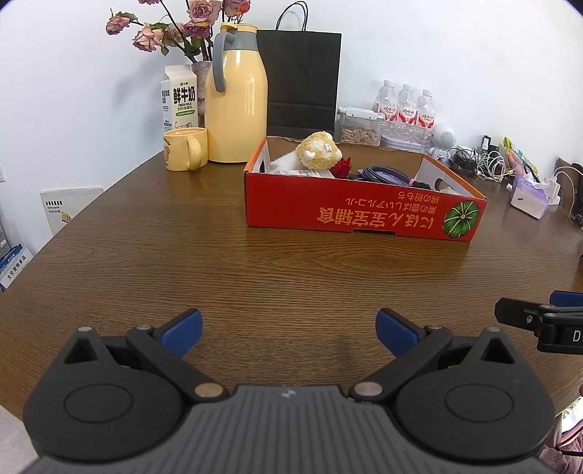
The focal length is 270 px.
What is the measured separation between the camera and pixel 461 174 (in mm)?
690

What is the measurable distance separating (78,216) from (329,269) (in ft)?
1.31

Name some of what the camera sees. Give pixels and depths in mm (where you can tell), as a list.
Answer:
- shallow red cardboard box (364,215): 322 mm
- yellow plush toy (317,151): 361 mm
- brown table (182,248): 292 mm
- yellow thermos jug (236,98): 487 mm
- red flower (341,168)
- coiled dark cable (383,173)

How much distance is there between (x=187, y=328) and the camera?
12.0 cm

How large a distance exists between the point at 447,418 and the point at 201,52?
2.517 feet

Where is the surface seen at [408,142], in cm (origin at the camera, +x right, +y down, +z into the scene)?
(31.8, -27.3, 64.9)

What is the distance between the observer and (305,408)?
5.4 cm

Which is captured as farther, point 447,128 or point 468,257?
point 447,128

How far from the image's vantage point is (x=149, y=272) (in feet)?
0.83

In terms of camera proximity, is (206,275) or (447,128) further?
(447,128)

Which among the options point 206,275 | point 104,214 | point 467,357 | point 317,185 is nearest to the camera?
point 467,357

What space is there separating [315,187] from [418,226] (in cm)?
14.7

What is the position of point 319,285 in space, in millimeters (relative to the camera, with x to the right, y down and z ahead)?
(27, 40, 255)

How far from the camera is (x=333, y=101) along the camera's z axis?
24.05 inches

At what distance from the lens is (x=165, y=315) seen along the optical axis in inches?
8.24

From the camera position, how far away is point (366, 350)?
0.19 meters

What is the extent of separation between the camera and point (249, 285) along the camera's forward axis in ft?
0.82

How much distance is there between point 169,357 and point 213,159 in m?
0.55
